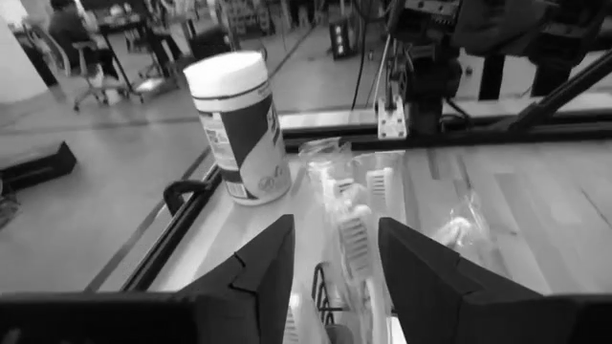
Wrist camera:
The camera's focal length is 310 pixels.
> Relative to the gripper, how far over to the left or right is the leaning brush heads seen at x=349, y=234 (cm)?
1.1 cm right
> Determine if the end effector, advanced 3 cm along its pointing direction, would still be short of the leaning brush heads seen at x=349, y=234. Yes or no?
yes
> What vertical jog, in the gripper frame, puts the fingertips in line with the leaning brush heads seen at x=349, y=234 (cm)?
2.7 cm down
